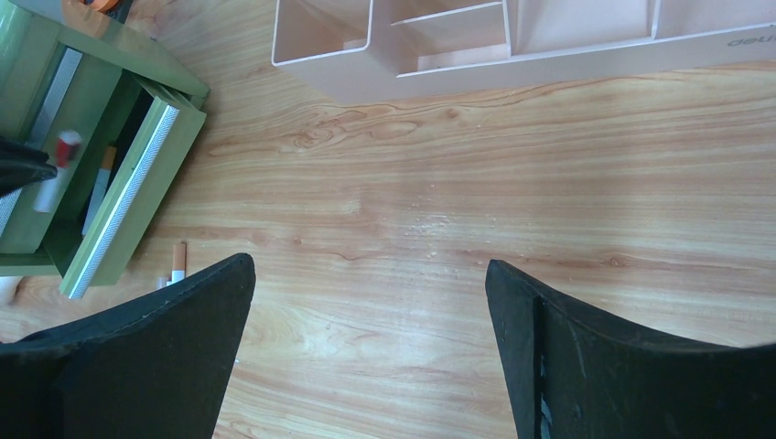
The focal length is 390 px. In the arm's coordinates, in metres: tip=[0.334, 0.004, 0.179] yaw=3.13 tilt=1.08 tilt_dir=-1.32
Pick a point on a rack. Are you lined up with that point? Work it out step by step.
Rack: at (549, 59)
Where the gripper would land if lowered straight down: (473, 268)
Error right in the picture ~ 0.065 m
Error up in the picture ~ 0.130 m
Picture right, in the arm's axes = (cos(yaw), sin(yaw)) = (cos(3.13), sin(3.13)) = (-1.000, 0.012)
Picture up, in the arm's axes = (-sin(yaw), cos(yaw)) = (-0.012, -1.000)
Move = error right * picture right + error up * picture up = 0.065 * (-1.000, 0.012) + 0.130 * (-0.012, -1.000) = (-0.067, -0.129) m
New position = tip + move = (0.334, 0.004) + (-0.067, -0.129) = (0.267, -0.125) m
Distance to move = sqrt((-0.067)**2 + (-0.129)**2) = 0.145 m
Lined up (within 0.02 m)? 0.145 >= 0.02, so no
